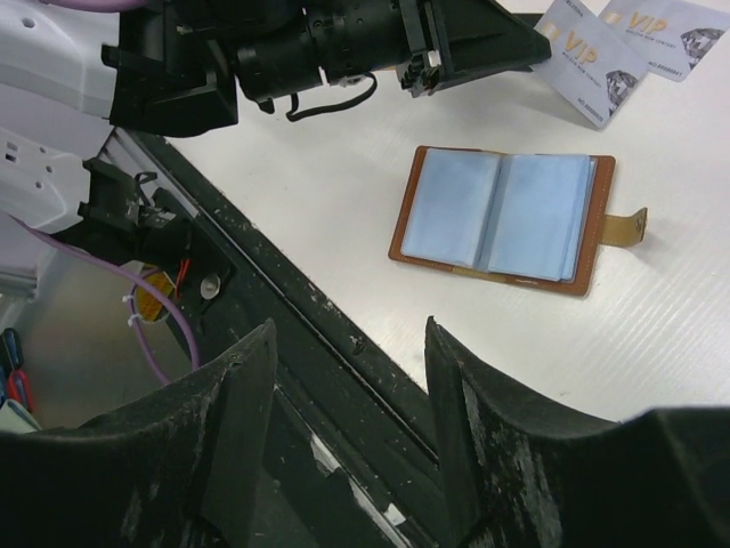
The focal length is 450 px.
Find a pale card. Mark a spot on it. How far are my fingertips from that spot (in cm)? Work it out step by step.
Where the fingertips would meet: at (349, 335), depth ~ 14.9 cm
Pale card: at (584, 51), depth ~ 32.1 cm
Ahead = object depth - fingertip depth = 32.1 - 14.9 = 17.2 cm
Right of the fingertips ~ 16.3 cm
Down from the fingertips ~ -18.2 cm
Total distance = sqrt(ahead**2 + right**2 + down**2) = sqrt(17.2**2 + 16.3**2 + (-18.2)**2) = 29.9 cm
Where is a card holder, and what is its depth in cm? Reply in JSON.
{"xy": [502, 219], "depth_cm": 34.2}
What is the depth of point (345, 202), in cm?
43.7
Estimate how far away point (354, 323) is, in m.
0.405
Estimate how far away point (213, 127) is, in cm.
30.3
